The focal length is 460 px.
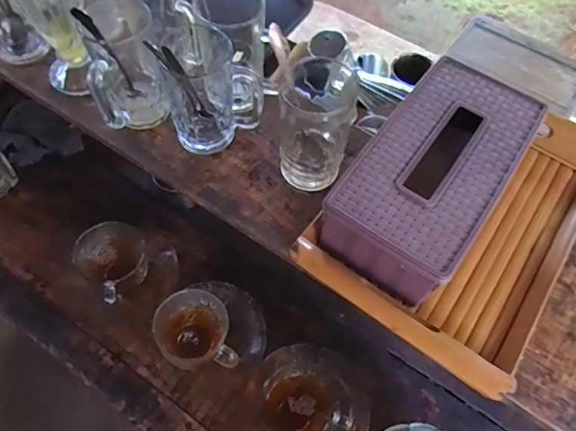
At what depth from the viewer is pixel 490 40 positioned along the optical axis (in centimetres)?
108.7

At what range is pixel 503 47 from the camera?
1.08 m

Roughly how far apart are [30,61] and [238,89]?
291 mm

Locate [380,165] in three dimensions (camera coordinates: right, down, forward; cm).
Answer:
(8.4, -4.5, 42.1)

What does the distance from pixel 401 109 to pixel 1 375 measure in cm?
132.4

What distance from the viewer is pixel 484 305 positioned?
0.45m

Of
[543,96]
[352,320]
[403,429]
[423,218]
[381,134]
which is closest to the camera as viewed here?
[423,218]

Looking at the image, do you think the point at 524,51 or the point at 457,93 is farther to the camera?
the point at 524,51

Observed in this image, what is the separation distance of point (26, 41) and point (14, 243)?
26.5 centimetres

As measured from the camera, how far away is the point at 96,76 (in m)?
0.45

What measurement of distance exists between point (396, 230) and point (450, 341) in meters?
0.11

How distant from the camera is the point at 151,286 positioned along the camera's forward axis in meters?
0.59

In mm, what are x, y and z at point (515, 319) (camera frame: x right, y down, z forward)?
(218, 100, 444)

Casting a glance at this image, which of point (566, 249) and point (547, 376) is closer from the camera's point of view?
point (547, 376)

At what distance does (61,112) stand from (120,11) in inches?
5.77

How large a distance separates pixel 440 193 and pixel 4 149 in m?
0.62

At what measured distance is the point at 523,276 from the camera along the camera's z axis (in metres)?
0.47

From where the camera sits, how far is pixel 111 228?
0.58 meters

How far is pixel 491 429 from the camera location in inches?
21.30

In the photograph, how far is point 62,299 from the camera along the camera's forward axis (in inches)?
23.14

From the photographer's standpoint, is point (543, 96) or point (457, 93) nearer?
point (457, 93)

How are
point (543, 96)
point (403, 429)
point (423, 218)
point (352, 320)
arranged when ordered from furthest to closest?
1. point (543, 96)
2. point (352, 320)
3. point (403, 429)
4. point (423, 218)

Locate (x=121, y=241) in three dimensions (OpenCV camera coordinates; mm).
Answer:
(-214, 34, 596)
